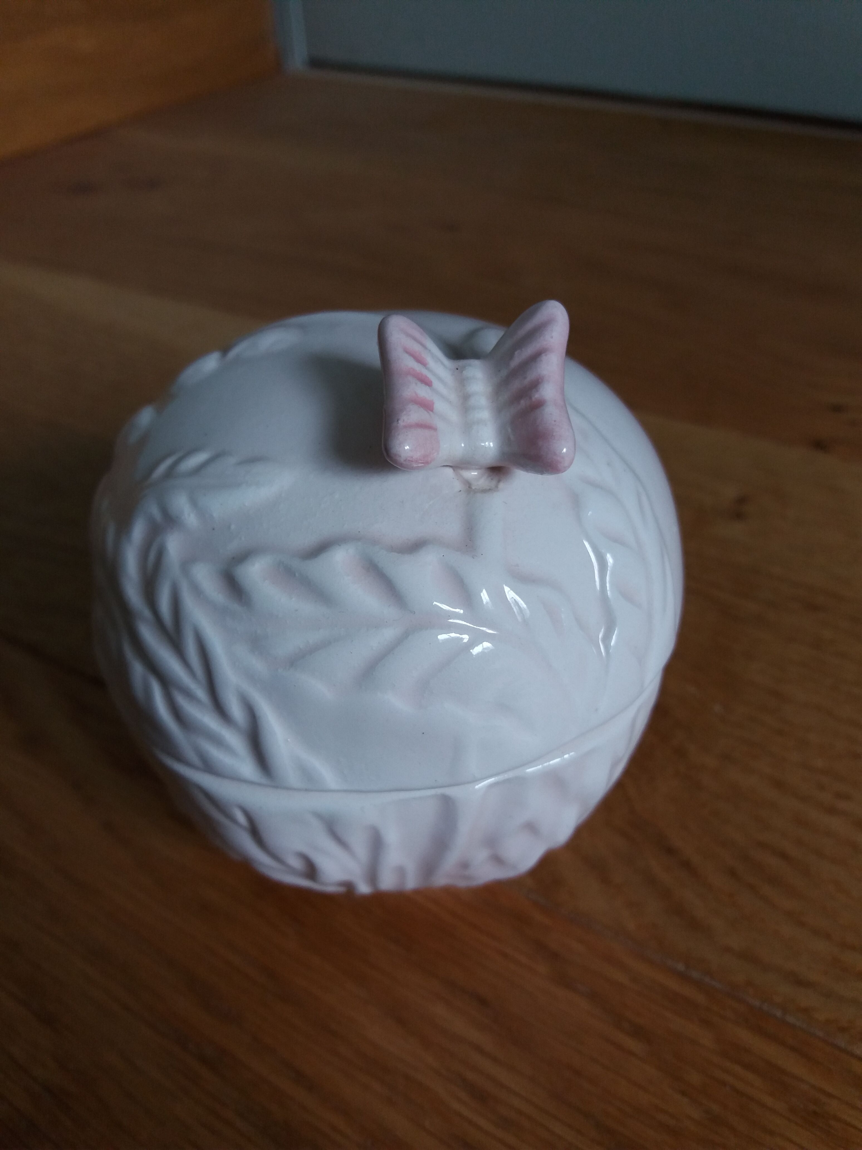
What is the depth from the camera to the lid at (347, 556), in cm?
16.9
